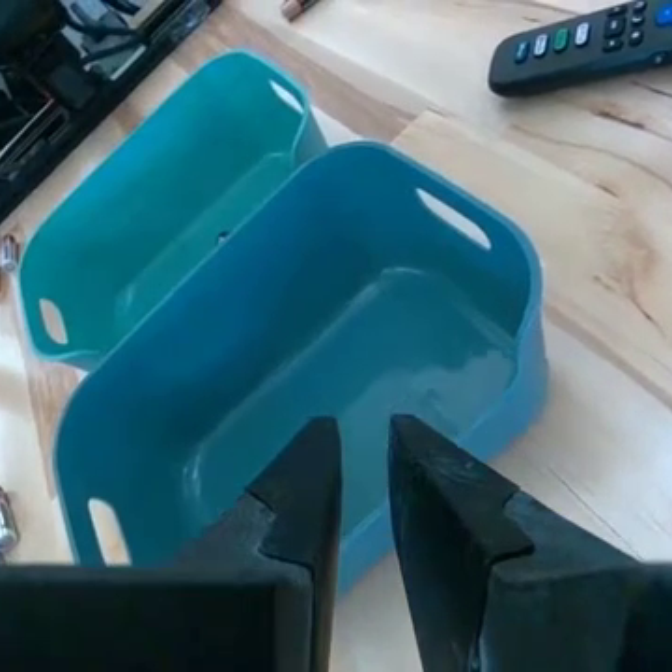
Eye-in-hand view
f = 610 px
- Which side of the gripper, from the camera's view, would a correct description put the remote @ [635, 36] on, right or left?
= right
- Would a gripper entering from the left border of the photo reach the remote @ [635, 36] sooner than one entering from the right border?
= no
